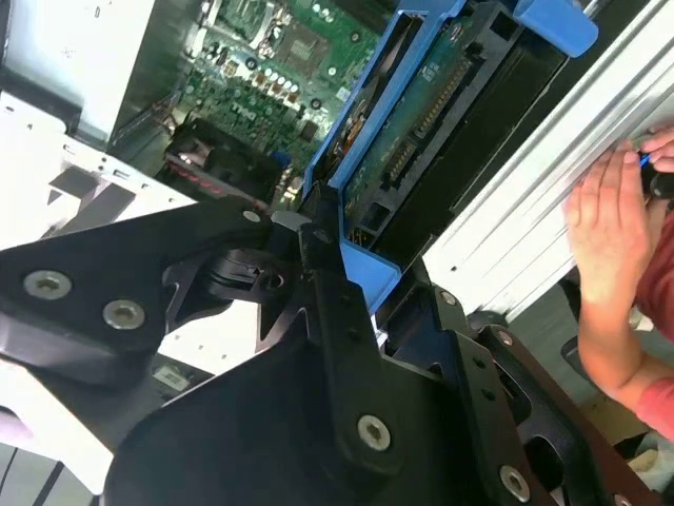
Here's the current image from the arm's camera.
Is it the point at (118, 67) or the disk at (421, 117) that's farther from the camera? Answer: point at (118, 67)
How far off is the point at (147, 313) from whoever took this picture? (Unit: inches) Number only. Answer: 2.8
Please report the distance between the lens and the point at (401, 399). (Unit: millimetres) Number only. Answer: 85
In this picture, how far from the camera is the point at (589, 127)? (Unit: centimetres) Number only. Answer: 46.6
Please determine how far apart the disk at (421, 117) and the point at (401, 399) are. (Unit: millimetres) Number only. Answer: 77
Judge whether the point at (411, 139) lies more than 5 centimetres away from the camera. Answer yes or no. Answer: Yes.
